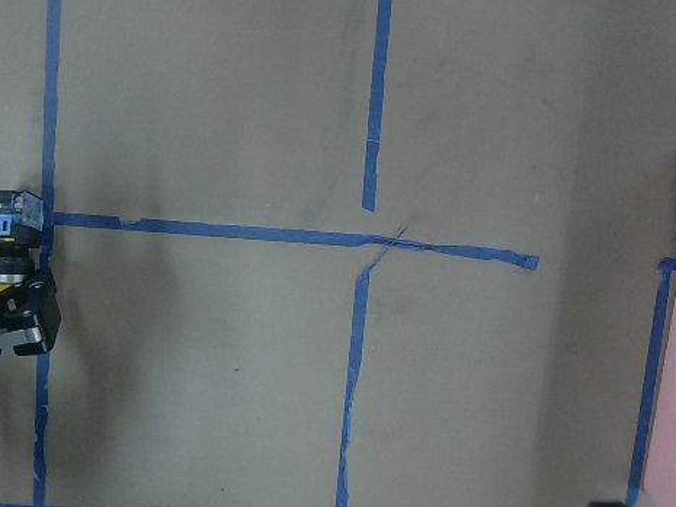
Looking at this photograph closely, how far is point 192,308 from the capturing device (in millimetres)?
524

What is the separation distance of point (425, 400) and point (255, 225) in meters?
0.193

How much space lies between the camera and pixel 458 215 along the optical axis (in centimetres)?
52.5

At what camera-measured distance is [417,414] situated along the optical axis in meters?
0.539

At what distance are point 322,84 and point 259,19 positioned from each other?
0.216 feet

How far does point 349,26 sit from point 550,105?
0.533ft

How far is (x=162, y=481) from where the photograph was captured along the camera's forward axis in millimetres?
536

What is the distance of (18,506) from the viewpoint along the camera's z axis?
0.534m

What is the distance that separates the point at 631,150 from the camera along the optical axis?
525 mm

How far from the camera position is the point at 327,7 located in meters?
0.506

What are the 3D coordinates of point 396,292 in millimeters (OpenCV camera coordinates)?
(45, 31, 528)

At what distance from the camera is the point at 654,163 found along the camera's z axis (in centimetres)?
52.7

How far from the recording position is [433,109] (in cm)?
51.6

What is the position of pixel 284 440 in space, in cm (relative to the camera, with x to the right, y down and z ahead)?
(-4.3, 15.1, 53.7)

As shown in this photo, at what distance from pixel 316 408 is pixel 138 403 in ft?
0.462

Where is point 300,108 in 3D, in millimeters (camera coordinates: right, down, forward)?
(-29, -109, 512)

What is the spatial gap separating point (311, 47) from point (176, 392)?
0.286m

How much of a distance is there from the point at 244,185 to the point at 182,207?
5.1 centimetres
